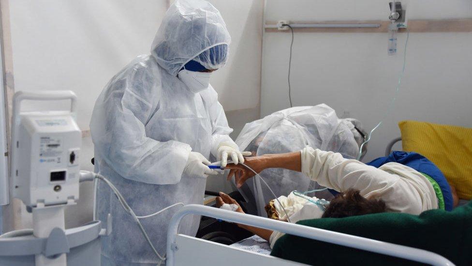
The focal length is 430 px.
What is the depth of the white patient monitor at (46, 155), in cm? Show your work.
Endpoints: (46, 91), (46, 205)
True size ≈ 24.7 cm
Size in pixels = 205 - 91 = 114 px
Depth = focal length * true size / size in pixels = 430 * 24.7 / 114 = 93.2 cm
